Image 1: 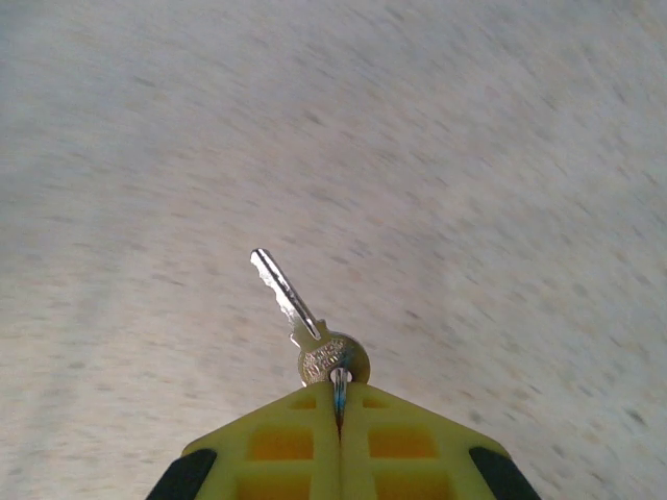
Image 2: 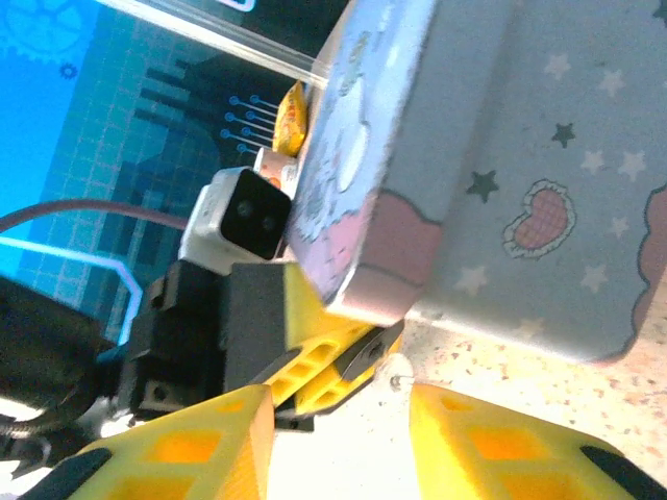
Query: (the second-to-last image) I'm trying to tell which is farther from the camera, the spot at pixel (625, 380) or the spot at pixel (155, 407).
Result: The spot at pixel (155, 407)
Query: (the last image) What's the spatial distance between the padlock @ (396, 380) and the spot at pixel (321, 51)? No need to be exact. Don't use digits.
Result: Seven hundred sixteen millimetres
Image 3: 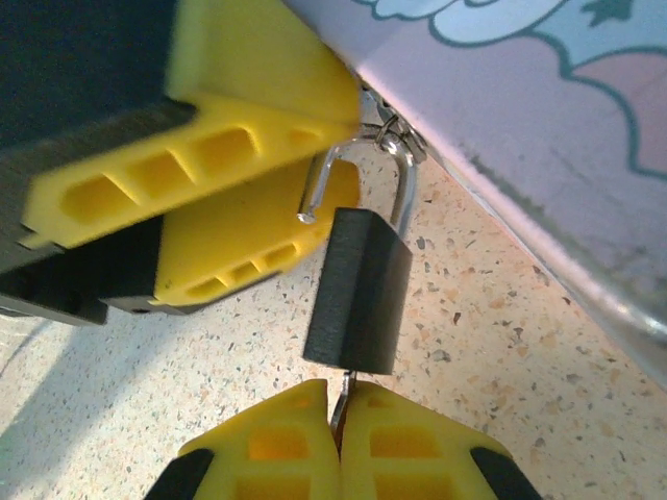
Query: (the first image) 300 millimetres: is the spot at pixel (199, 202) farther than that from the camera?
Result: No
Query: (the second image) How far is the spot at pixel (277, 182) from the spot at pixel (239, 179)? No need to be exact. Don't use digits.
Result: Four hundred sixty-one millimetres
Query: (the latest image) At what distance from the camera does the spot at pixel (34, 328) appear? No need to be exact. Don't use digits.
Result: Three hundred seventy-three millimetres
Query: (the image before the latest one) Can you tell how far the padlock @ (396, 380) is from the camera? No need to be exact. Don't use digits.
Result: Two hundred twenty-six millimetres
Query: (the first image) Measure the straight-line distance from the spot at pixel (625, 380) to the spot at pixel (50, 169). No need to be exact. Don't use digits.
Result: Three hundred ten millimetres
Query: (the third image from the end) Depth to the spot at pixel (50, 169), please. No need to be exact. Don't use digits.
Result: Two hundred forty-nine millimetres
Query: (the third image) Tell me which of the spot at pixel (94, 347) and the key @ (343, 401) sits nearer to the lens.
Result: The key @ (343, 401)
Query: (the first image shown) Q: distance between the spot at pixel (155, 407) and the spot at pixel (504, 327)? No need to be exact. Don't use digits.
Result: One hundred sixty-five millimetres
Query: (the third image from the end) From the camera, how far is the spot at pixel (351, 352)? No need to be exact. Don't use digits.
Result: Ninety-five millimetres
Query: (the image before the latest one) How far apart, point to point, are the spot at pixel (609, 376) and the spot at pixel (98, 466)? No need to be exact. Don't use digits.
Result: One hundred twenty-nine millimetres
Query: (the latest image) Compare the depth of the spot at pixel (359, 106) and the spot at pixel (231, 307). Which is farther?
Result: The spot at pixel (231, 307)
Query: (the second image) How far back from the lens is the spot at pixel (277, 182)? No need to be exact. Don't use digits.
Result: Six hundred sixty-three millimetres
